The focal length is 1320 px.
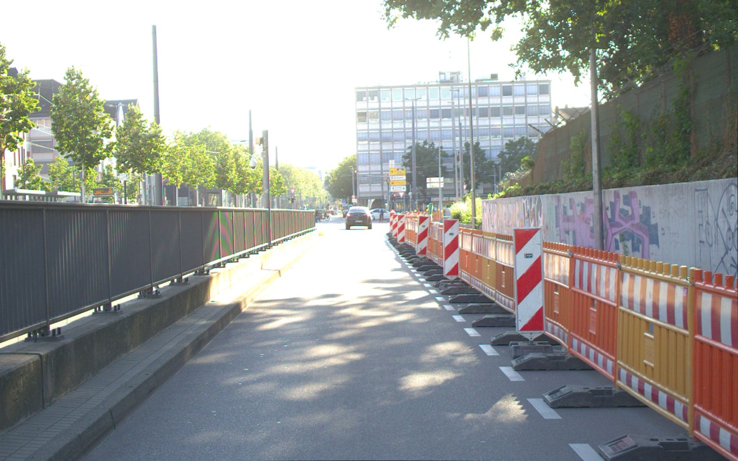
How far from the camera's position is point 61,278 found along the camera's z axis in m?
9.96

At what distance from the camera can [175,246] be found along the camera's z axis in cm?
1585

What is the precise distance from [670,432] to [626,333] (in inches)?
47.6

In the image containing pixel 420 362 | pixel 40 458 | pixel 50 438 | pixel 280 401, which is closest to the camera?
pixel 40 458

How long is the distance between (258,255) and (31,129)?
9589mm

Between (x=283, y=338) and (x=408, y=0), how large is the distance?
62.7ft

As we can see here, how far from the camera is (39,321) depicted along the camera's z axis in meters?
9.21

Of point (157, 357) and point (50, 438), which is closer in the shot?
point (50, 438)

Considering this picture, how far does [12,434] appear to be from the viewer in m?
7.71

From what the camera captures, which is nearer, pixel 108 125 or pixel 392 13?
pixel 392 13

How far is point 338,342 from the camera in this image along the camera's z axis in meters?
14.7

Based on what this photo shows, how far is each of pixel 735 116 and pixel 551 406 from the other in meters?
13.8

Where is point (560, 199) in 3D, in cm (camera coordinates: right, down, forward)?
(466, -63, 3163)

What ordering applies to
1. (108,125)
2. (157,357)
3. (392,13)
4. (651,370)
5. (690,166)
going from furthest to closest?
(108,125)
(392,13)
(690,166)
(157,357)
(651,370)

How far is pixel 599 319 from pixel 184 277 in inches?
264

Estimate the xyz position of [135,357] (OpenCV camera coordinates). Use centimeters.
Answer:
(-209, 118, 1189)

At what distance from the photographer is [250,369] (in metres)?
12.3

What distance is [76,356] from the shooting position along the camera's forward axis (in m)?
9.48

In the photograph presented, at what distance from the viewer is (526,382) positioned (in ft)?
37.0

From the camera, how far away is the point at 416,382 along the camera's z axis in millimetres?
11343

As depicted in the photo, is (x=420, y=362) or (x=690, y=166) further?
(x=690, y=166)

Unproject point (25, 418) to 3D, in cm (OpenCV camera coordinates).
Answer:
(-208, 117, 805)

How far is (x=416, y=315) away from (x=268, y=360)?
5673 mm
